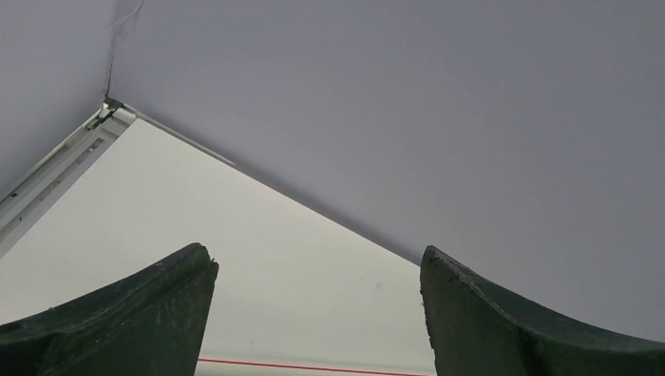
> Give me the range from the camera to the spot at pixel <93, 247>.
47.9 cm.
> How far off is the spot at pixel <84, 143> from whoever took this picture?
57.3 cm.
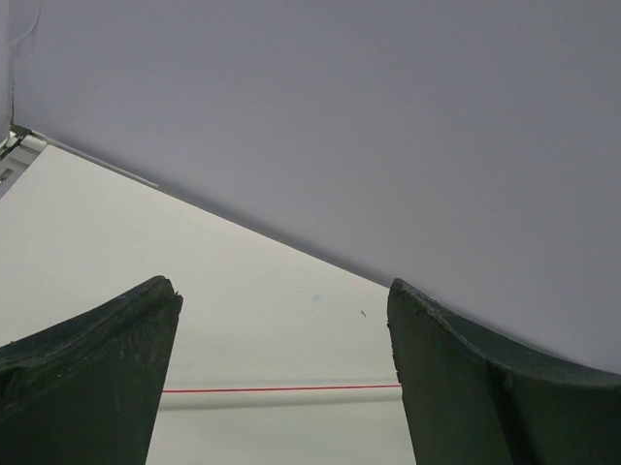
> Give me the range from the camera to the spot at pixel <515, 317>.
77.9 cm.
> How far off is the spot at pixel <282, 336> from whoever took this picture?
56.6 cm.
